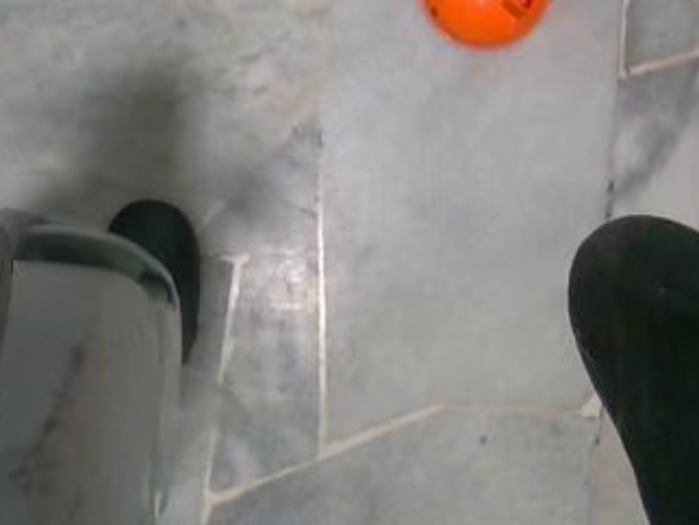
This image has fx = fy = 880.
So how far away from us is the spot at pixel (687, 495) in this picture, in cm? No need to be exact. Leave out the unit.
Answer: 9
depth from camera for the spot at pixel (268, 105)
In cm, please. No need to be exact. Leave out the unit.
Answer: 63
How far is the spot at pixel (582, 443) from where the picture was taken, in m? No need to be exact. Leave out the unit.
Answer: 0.68
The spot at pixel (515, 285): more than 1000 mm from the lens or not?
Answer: No
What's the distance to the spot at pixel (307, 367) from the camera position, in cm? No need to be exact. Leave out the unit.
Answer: 64
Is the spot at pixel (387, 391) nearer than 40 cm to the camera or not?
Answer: No
